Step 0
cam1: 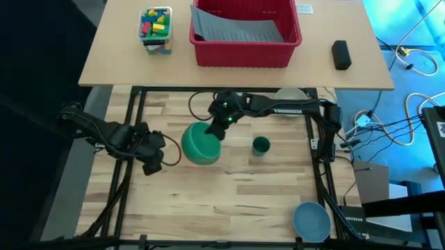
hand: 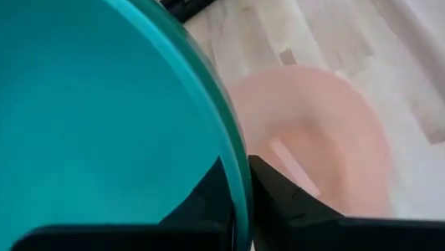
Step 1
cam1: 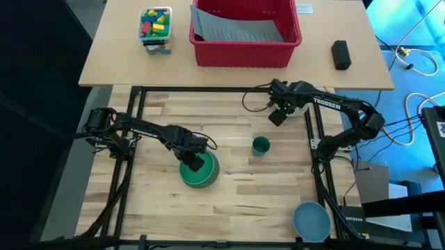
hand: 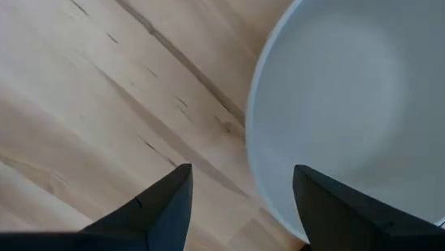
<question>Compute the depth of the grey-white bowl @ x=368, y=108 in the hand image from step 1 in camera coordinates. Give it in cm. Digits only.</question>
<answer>21.5</answer>
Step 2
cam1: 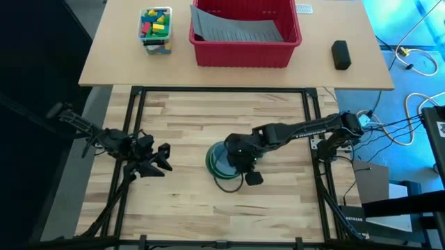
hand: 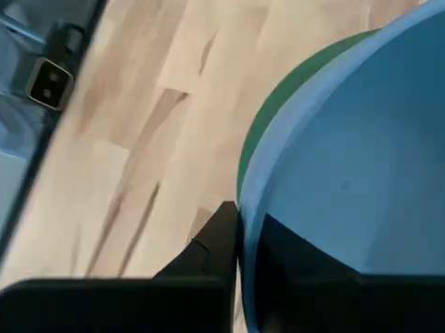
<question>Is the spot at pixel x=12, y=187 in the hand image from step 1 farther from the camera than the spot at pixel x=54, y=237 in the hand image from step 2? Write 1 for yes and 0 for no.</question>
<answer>0</answer>
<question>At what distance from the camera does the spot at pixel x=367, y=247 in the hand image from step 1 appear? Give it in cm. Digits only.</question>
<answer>6.1</answer>
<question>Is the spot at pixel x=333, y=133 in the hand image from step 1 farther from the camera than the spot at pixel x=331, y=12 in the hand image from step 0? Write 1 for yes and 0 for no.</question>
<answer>0</answer>
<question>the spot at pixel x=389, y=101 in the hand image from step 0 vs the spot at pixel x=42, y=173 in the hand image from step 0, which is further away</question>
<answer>spot at pixel x=389, y=101 in the hand image from step 0</answer>
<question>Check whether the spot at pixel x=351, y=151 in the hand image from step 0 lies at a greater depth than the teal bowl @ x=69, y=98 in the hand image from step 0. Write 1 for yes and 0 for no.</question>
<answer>1</answer>
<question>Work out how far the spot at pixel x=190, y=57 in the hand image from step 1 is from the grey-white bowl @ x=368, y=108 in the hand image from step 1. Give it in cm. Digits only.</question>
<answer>14.8</answer>
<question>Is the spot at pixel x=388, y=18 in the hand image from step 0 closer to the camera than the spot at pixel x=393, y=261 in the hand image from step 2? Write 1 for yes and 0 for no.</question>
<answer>0</answer>
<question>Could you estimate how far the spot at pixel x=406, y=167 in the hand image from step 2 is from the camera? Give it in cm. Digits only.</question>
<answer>12.6</answer>
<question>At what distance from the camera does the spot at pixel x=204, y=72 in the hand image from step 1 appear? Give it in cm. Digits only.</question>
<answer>18.2</answer>
